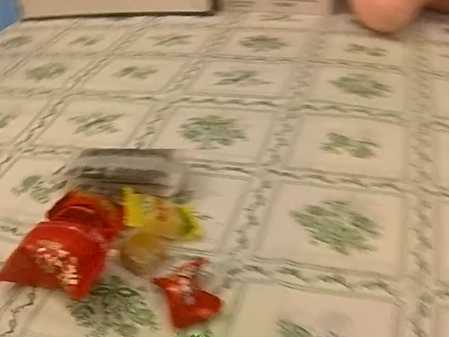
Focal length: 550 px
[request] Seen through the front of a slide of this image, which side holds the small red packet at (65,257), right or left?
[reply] left
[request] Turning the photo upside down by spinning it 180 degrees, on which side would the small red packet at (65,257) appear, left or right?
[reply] right
